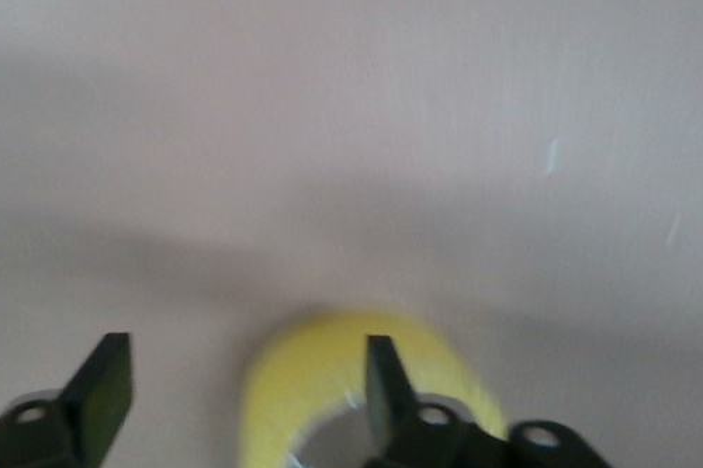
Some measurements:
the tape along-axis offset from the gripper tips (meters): 0.06
